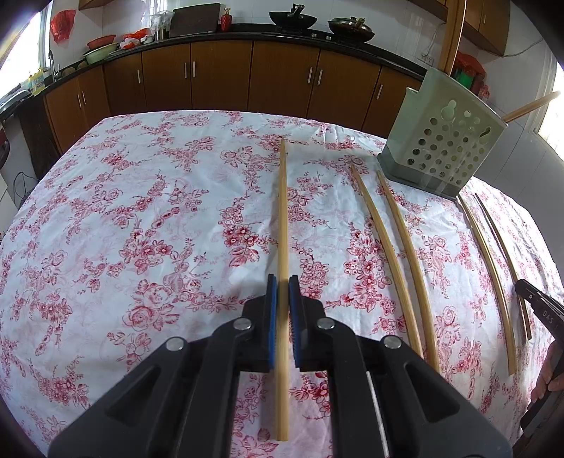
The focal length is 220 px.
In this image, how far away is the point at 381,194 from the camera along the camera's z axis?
20.4 cm

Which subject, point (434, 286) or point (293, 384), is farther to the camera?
point (434, 286)

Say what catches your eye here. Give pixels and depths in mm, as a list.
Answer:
- long bamboo chopstick (282, 211): 165 mm
- pale green perforated utensil holder (444, 147): 178 mm

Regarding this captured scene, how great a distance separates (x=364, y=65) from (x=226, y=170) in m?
1.27

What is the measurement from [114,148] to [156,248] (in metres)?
0.19

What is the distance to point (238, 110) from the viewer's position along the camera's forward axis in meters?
1.20

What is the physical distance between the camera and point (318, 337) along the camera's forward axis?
0.07 metres

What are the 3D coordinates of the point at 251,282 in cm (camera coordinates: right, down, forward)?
(-1.8, 3.2, 12.9)

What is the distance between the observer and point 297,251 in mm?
148

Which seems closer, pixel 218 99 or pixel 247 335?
pixel 247 335

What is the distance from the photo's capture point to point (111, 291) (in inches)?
4.17

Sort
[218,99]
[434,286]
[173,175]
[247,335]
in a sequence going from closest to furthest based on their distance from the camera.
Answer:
[247,335] → [434,286] → [173,175] → [218,99]

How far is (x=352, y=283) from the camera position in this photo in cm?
13.7

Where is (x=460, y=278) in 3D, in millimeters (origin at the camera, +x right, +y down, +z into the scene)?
(171, 46, 149)

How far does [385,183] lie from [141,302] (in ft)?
0.80

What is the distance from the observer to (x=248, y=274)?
0.13 m

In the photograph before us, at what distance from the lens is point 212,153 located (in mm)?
207

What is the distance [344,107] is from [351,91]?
0.12 metres
